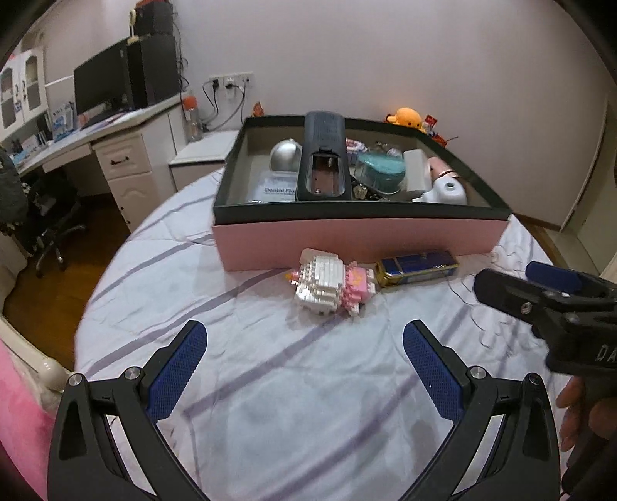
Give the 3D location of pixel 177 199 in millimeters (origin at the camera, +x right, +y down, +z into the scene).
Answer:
(-147, -64, 246)

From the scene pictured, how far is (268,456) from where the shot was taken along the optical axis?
9.1 centimetres

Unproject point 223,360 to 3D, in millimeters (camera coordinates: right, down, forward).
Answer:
(-49, 66, 130)

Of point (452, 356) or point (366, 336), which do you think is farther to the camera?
point (366, 336)

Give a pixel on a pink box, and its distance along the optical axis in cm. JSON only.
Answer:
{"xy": [363, 241], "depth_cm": 17.4}

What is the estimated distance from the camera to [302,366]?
0.132 m

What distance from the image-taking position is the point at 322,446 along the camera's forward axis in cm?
9.7

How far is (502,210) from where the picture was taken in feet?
0.556

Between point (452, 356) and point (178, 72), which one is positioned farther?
point (178, 72)

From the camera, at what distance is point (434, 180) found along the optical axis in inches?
9.91

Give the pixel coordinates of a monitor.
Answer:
(104, 83)

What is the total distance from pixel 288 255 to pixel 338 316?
0.057 m

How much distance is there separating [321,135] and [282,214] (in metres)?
0.110

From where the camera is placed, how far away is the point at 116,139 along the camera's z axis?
677mm

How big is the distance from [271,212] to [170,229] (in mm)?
125

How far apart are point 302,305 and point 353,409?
0.257ft

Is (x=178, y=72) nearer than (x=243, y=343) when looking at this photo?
No

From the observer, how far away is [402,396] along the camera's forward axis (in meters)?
0.117

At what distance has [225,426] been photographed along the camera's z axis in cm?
10.1

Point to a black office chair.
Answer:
[46, 216]
